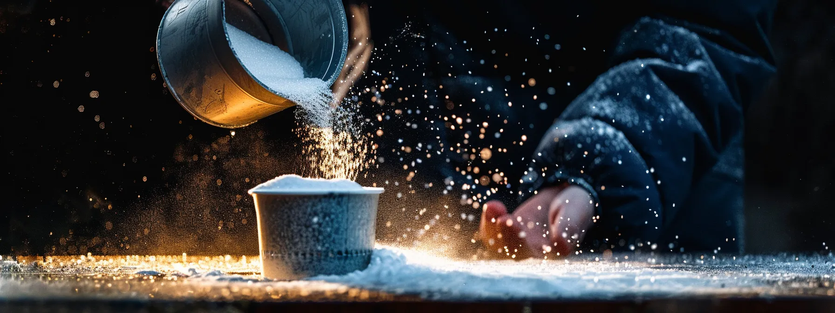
Operator: Check the length of the cup rim at <321, 192>. Reply in plain English.
Robot: 11.0 centimetres end to end.
